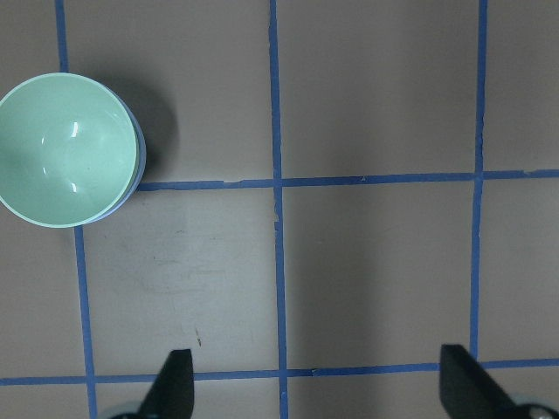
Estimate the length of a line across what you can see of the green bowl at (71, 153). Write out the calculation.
Real span ≈ 15.2 cm
Edge pixels: (69, 73), (69, 226)
Span in pixels = 226 − 73 = 153 px
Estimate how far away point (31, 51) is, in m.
0.467
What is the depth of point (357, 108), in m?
0.480
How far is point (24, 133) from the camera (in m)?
0.429
